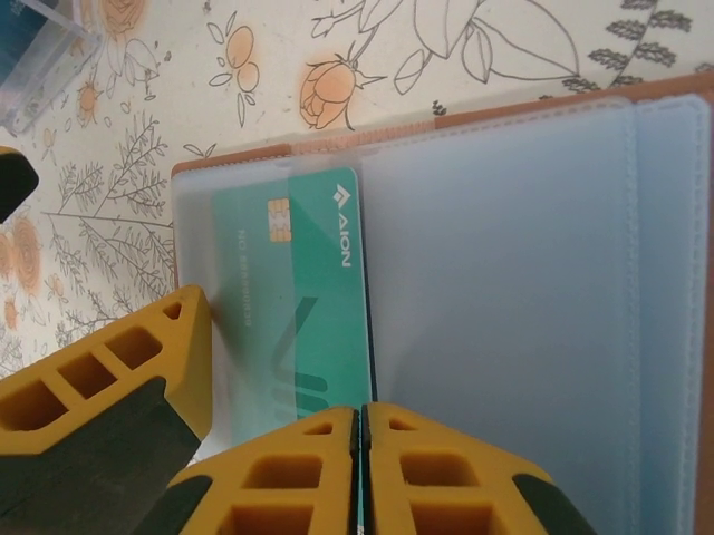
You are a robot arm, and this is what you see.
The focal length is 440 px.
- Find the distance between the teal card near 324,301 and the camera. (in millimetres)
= 108
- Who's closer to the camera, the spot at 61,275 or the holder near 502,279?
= holder near 502,279
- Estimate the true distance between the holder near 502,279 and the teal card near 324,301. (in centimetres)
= 4.3
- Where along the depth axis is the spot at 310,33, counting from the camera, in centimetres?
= 11.7
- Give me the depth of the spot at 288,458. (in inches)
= 2.8
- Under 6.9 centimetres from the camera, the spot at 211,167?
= Nope
